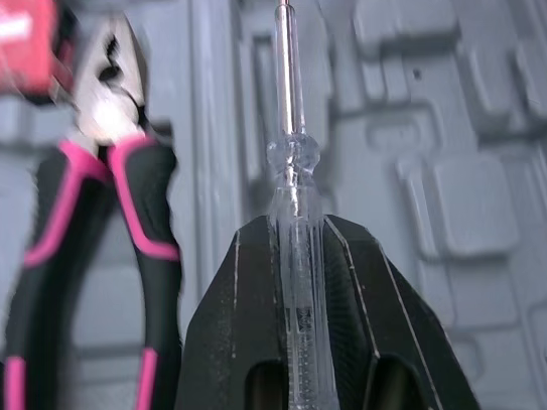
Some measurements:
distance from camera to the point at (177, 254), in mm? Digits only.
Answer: 127
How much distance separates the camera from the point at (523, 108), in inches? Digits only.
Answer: 5.7
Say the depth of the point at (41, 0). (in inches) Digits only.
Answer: 5.7
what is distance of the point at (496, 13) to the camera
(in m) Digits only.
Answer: 0.153
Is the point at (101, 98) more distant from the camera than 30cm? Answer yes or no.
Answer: No.
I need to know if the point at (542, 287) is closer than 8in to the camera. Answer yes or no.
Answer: Yes.
